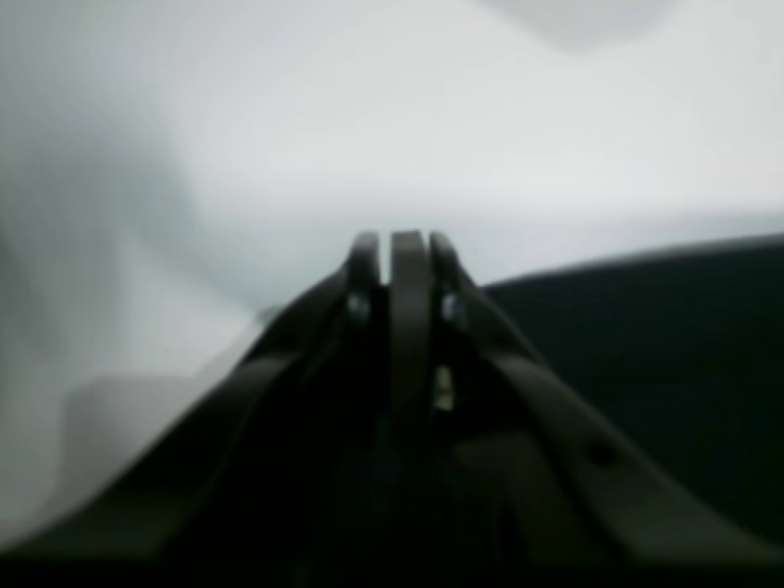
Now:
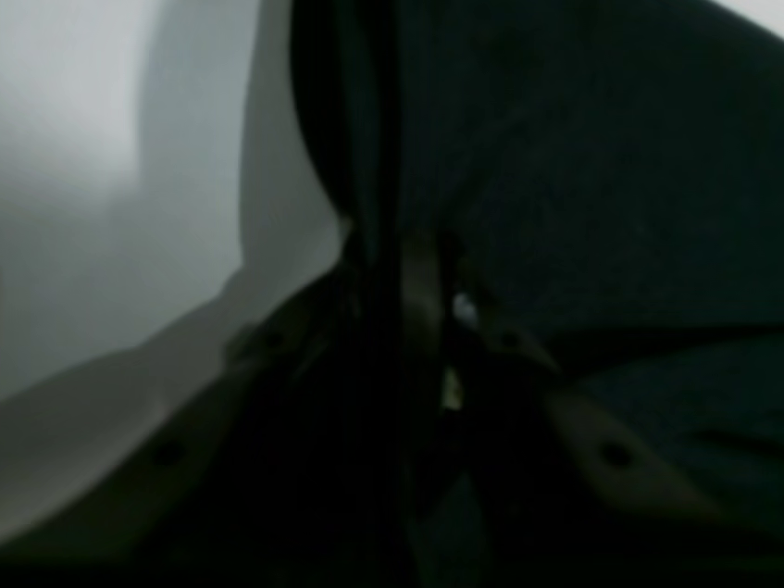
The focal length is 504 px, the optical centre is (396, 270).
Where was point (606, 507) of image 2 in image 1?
on the gripper
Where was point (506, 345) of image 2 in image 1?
on the gripper
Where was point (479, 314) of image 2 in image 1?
on the gripper
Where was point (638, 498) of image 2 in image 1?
on the gripper
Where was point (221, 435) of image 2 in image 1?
on the gripper
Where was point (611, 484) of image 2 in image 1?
on the gripper
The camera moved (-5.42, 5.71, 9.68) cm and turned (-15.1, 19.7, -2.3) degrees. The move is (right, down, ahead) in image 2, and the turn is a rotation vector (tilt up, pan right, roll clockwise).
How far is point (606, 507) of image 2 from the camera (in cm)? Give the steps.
Same point in image 1: it moves with the camera, so can't triangulate
Estimated depth ≈ 5.4 cm
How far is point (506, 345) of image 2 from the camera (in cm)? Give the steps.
Same point in image 1: it moves with the camera, so can't triangulate
Estimated depth ≈ 8.3 cm
